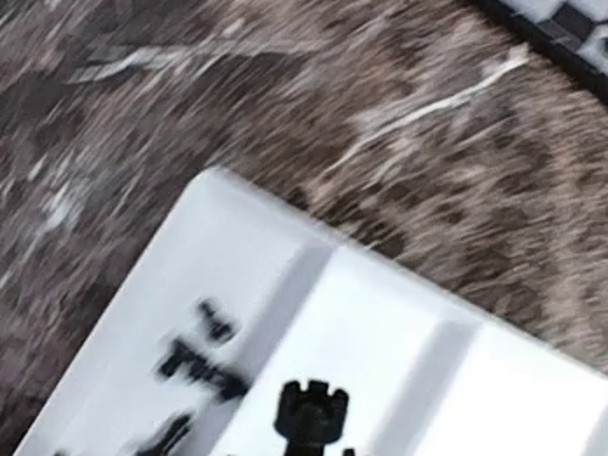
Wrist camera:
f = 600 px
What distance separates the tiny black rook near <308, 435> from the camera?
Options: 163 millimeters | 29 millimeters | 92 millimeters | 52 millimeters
92 millimeters
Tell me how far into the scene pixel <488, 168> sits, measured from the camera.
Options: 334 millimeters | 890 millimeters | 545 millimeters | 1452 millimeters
334 millimeters
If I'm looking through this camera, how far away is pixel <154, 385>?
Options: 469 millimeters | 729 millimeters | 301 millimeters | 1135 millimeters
301 millimeters
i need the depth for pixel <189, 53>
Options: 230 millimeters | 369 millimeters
369 millimeters
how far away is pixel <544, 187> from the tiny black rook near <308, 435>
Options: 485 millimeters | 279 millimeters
279 millimeters
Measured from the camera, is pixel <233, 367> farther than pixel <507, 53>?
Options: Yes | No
No
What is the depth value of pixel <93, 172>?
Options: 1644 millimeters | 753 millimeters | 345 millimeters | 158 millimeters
345 millimeters
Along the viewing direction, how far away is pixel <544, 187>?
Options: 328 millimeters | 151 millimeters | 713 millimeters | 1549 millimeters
328 millimeters
